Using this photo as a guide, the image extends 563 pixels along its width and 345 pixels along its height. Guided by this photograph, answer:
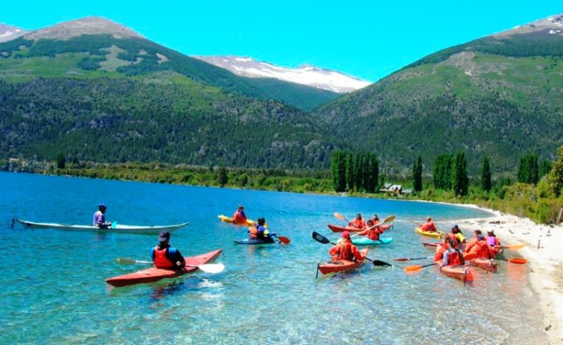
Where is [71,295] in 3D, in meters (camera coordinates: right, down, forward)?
(-8.84, 5.18, 22.17)

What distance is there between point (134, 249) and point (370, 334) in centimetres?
2310

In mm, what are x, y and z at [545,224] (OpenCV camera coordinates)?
(31295, 6143, 62438)

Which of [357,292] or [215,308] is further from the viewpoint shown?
[357,292]

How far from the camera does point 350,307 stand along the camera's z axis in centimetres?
2228

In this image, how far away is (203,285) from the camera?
982 inches

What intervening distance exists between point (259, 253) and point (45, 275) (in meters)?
14.5

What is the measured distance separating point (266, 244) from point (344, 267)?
12.5m

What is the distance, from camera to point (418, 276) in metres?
29.7

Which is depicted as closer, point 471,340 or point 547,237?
point 471,340

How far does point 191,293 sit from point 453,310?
1127 centimetres

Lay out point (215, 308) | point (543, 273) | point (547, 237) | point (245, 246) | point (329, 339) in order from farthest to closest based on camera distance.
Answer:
point (547, 237) → point (245, 246) → point (543, 273) → point (215, 308) → point (329, 339)

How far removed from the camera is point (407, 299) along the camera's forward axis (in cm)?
2402

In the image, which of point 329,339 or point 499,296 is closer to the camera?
point 329,339

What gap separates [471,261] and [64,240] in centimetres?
2882

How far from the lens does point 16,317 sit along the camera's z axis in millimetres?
18734

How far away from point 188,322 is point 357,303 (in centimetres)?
783

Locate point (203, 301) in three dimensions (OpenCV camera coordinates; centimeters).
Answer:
(-327, 540, 2214)

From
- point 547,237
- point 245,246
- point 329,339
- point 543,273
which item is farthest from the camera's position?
point 547,237

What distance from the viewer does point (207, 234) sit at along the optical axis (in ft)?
159

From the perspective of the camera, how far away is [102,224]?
41.5 meters

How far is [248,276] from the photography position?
28000 mm

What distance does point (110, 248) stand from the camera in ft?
121
